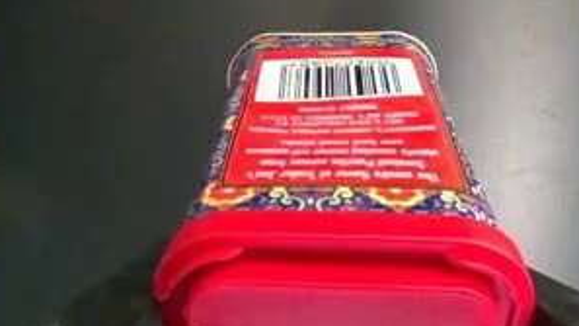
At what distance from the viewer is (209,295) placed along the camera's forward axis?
7.6cm

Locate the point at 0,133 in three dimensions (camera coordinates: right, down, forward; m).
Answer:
(-0.178, -0.018, 0.382)

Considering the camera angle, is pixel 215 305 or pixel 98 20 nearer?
pixel 215 305

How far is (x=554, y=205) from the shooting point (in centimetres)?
33.7

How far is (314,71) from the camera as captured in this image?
125 mm

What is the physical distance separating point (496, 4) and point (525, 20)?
0.018 m

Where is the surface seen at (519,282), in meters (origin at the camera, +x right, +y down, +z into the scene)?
(0.027, 0.014, 0.076)

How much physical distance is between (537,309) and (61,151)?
341 mm

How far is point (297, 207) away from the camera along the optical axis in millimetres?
81

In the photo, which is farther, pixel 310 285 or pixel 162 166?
pixel 162 166

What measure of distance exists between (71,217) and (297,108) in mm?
296

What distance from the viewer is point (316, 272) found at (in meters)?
0.076

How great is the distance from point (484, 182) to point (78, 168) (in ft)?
0.760

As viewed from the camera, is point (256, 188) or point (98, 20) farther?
point (98, 20)

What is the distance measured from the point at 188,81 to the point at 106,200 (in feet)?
0.279

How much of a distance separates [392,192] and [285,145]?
20 mm

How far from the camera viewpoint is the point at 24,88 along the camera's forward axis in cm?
38.3

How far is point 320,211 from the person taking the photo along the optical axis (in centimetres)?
7.9

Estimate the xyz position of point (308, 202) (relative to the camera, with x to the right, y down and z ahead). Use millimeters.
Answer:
(2, 5, 82)

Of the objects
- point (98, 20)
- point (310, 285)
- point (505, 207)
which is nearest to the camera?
point (310, 285)

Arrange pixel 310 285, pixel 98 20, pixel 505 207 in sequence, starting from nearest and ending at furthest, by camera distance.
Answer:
pixel 310 285 < pixel 505 207 < pixel 98 20

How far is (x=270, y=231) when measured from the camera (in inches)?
3.00

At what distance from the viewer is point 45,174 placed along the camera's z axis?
1.232ft
